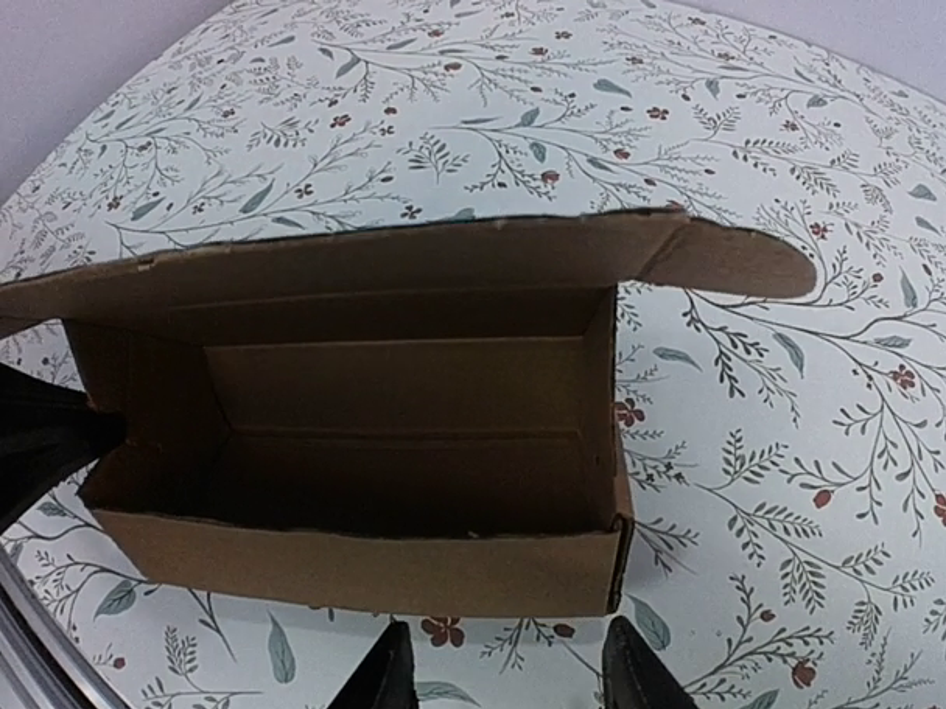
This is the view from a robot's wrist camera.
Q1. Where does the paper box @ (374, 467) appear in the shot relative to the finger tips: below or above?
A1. Above

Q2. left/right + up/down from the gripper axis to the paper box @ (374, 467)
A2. Left 5.5 centimeters / down 4.5 centimeters

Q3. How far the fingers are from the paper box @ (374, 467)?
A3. About 14.3 centimeters

